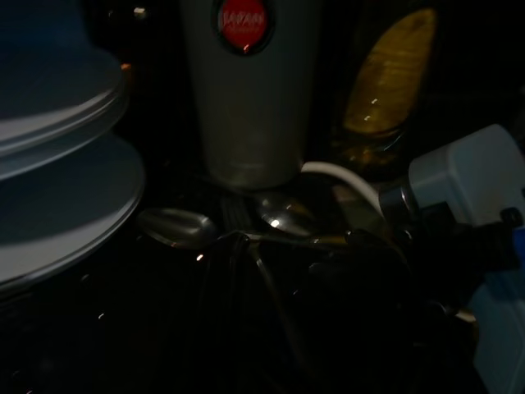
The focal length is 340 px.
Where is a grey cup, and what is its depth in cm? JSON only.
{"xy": [249, 89], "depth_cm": 27.5}
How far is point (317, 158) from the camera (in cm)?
39.3
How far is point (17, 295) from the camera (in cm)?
23.7
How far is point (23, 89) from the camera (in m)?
0.234
